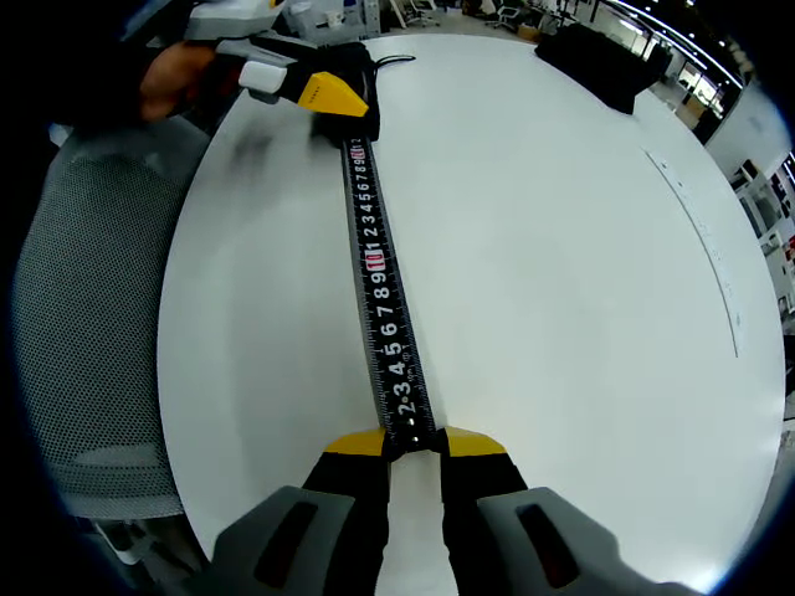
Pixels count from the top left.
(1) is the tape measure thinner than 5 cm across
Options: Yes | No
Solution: Yes
